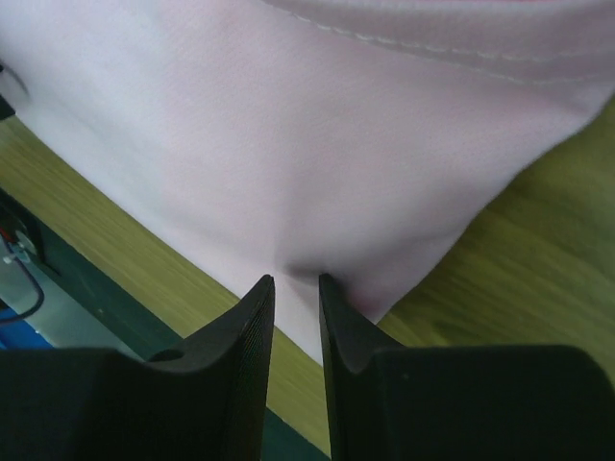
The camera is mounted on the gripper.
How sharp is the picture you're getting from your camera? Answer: It's rather soft and blurry, so fine details are hard to make out.
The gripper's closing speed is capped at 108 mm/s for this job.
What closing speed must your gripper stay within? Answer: My gripper must not close faster than 108 mm/s.
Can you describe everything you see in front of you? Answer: A piece of pale pink fabric with a stitched seam lies across a wooden surface, with my two dark gripper fingers at the bottom of the view. On the left, past the edge of the wood, there is a dark green area and some blurry items, including what looks like a thin dark cable.
Find how much deeper the point at <365, 308> is than the pink cloth at <316, 124> in this image. Give it in millimetres. Answer: ~35 mm
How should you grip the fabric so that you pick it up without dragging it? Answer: Pinch a fold gently, then lift
i need the depth for the point at <341, 261>
Give it in millimetres. Answer: ~132 mm
